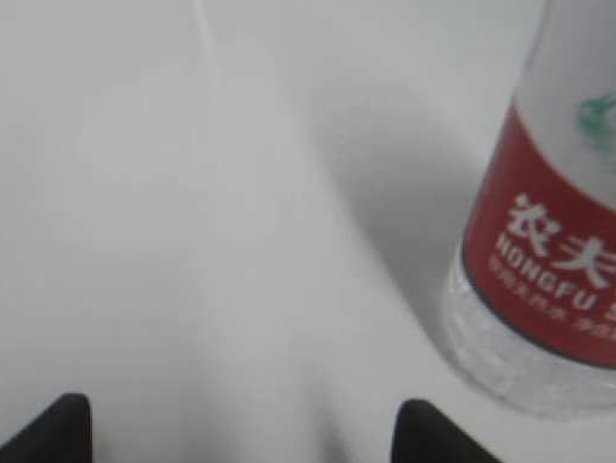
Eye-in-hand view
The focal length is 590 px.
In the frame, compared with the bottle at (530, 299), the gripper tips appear lower.
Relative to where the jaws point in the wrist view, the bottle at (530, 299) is 1.7 centimeters up.
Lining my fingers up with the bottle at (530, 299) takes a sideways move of 6.5 centimeters to the right.
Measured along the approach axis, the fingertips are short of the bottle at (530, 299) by 2.5 centimeters.
